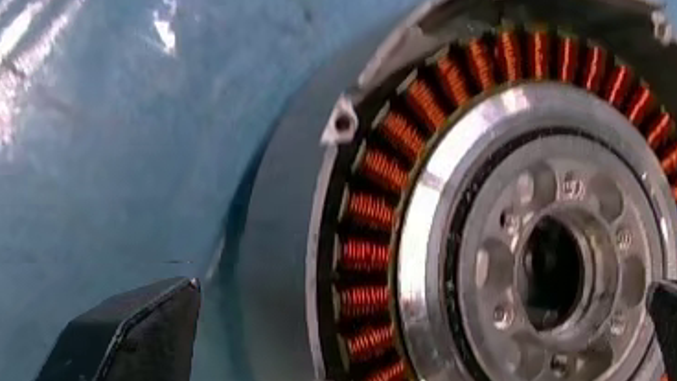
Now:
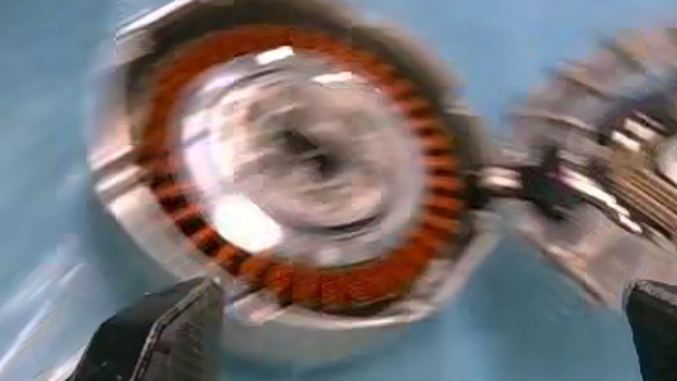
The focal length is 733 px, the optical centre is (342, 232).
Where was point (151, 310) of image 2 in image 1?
on the gripper
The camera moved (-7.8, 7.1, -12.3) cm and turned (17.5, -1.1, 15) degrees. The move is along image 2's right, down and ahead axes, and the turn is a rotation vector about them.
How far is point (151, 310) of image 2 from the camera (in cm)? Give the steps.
Same point in image 1: it moves with the camera, so can't triangulate
Depth by eye ≈ 8.6 cm
